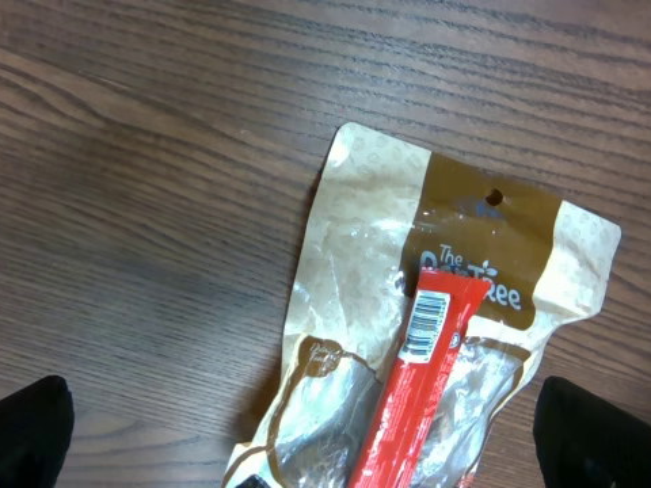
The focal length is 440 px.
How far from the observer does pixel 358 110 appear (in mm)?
194

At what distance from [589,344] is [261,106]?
0.22 meters

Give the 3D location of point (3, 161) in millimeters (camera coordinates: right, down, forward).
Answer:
(-139, -36, 181)

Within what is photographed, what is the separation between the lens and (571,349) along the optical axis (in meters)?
0.25

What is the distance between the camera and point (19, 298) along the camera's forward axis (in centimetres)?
20.1

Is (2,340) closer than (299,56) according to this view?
No

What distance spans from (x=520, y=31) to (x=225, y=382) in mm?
217

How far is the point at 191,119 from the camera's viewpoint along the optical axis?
18.6 cm

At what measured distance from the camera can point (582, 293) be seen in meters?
0.22

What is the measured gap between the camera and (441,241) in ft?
0.66

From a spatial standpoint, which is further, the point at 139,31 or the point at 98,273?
the point at 98,273

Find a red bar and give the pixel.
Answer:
(426, 366)

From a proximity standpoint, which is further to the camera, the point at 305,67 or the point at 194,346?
the point at 194,346

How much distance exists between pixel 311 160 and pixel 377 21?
0.06 meters

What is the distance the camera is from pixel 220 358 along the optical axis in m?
0.22

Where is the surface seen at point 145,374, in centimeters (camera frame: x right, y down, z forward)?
(-9.3, 6.8, 22.2)

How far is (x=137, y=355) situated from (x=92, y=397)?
3.6 centimetres

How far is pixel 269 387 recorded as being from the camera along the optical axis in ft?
0.77
